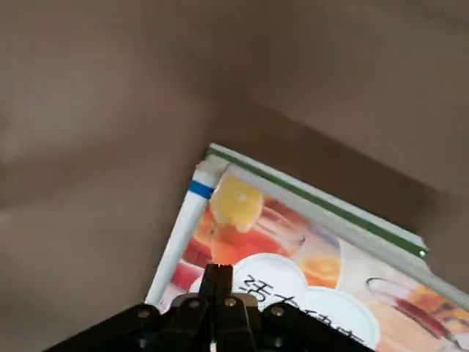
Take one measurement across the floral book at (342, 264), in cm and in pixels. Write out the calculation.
Actual span ≈ 15.7 cm
Edge pixels: (191, 237), (448, 284)
Span in the image = √((448 − 191)² + (284 − 237)²) = 261 px
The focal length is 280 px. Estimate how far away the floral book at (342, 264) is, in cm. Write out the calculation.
Depth = focal length × actual span / span in the image = 280 × 15.7 / 261 = 16.8 cm
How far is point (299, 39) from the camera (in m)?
0.183
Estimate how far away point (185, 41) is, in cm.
20.0
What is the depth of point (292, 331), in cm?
9.1
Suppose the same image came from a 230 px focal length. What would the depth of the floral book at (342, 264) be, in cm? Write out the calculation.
Depth = focal length × actual span / span in the image = 230 × 15.7 / 261 = 13.8 cm
